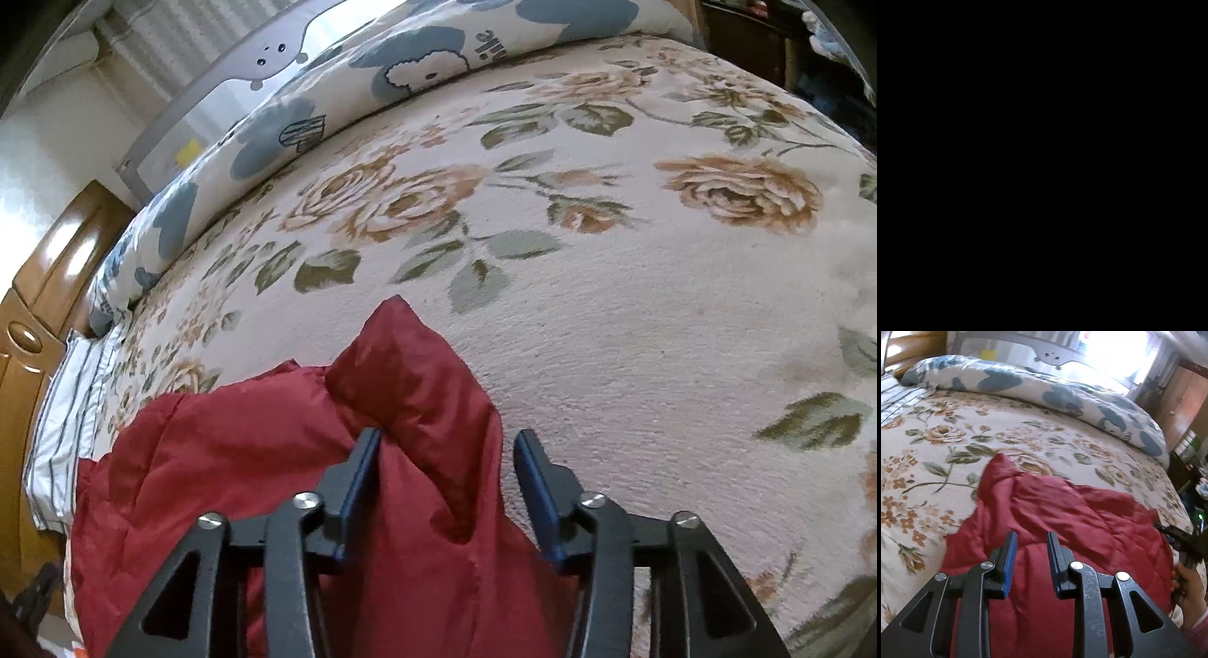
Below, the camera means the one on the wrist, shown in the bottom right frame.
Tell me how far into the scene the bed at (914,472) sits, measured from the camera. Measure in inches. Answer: approximately 10.1in
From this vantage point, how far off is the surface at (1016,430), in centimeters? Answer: approximately 49.4cm
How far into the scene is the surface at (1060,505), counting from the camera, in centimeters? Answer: approximately 21.1cm
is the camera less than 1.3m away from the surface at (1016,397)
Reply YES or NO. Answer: YES
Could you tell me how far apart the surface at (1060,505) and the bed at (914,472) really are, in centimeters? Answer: approximately 32.6cm
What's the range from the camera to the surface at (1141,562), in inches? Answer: approximately 7.6in
